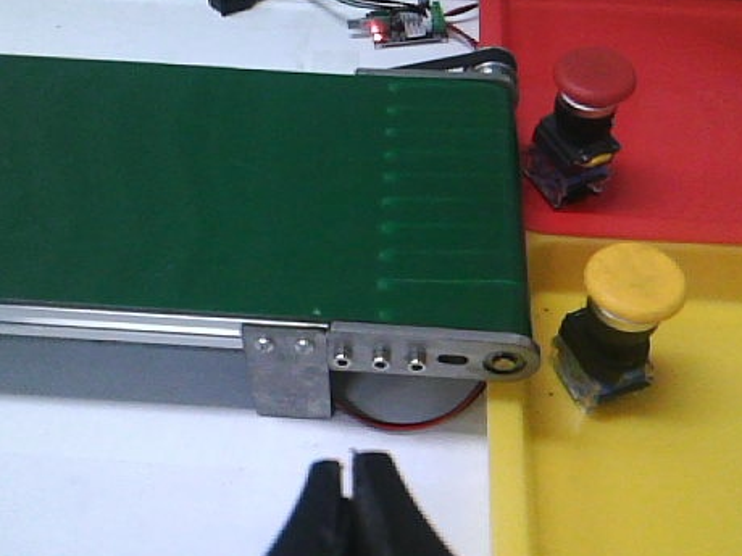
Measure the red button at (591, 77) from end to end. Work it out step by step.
True size ~ 3.6 cm
Edge pixels: (555, 77), (634, 77)
Size in pixels = 634 - 555 = 79 px
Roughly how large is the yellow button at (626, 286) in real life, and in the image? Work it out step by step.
True size ~ 3.6 cm
Edge pixels: (586, 286), (684, 286)
Size in pixels = 684 - 586 = 98 px
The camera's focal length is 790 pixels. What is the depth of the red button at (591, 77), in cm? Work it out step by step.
Distance from the camera = focal length * true size / size in pixels = 790 * 3.6 / 79 = 36.0 cm
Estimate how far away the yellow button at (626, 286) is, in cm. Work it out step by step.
Distance from the camera = focal length * true size / size in pixels = 790 * 3.6 / 98 = 29.0 cm
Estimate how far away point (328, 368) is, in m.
0.320
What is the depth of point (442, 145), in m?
0.359
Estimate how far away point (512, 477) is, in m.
0.310
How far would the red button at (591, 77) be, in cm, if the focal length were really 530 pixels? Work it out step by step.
Distance from the camera = focal length * true size / size in pixels = 530 * 3.6 / 79 = 24.2 cm
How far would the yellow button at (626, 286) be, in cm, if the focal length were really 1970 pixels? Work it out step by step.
Distance from the camera = focal length * true size / size in pixels = 1970 * 3.6 / 98 = 72.4 cm
